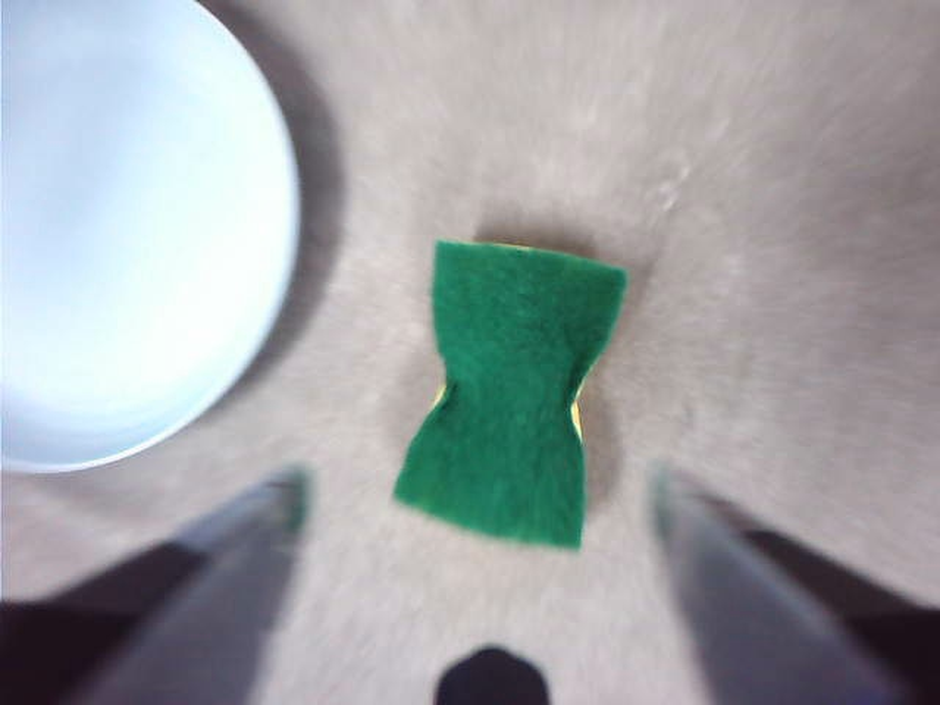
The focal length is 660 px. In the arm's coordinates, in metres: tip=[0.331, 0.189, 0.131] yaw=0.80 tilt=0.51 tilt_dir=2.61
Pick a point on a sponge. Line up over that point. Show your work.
Sponge: at (508, 391)
Going straight down, the gripper lands at: (514, 460)
Error right in the image: about -0.002 m
Error up in the image: about 0.023 m
Image right, in the arm's axes = (cos(yaw), sin(yaw)) = (cos(0.80), sin(0.80)) = (0.697, 0.717)
Image up, in the arm's axes = (-sin(yaw), cos(yaw)) = (-0.717, 0.697)
Move = error right * image right + error up * image up = -0.002 * (0.697, 0.717) + 0.023 * (-0.717, 0.697) = (-0.018, 0.015) m
New position = tip + move = (0.331, 0.189) + (-0.018, 0.015) = (0.313, 0.204) m
Distance to move = sqrt((-0.018)^2 + 0.015^2) = 0.023 m
Already lined up (within 0.02 m)? 0.023 >= 0.02, so no
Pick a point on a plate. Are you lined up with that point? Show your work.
Plate: at (125, 222)
Going straight down, the gripper lands at: (514, 460)
Error right in the image: about -0.167 m
Error up in the image: about 0.096 m
Image right, in the arm's axes = (cos(yaw), sin(yaw)) = (cos(0.80), sin(0.80)) = (0.697, 0.717)
Image up, in the arm's axes = (-sin(yaw), cos(yaw)) = (-0.717, 0.697)
Move = error right * image right + error up * image up = -0.167 * (0.697, 0.717) + 0.096 * (-0.717, 0.697) = (-0.185, -0.053) m
New position = tip + move = (0.331, 0.189) + (-0.185, -0.053) = (0.146, 0.136) m
Distance to move = sqrt((-0.185)^2 + (-0.053)^2) = 0.192 m
Lined up (within 0.02 m)? 0.192 >= 0.02, so no
